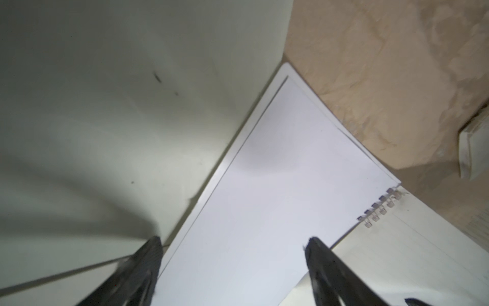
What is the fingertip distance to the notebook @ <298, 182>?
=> 6.2 cm
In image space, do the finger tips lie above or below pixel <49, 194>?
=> below
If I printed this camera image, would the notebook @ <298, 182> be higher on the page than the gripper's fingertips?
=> yes
